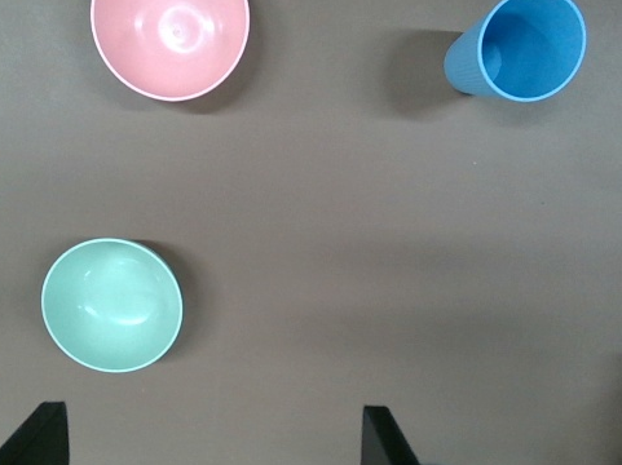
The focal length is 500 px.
Query: Before I pick it up, is the blue bowl at (113, 302) wider than 8.6 cm? Write 1 for yes and 0 for no.
Result: 1
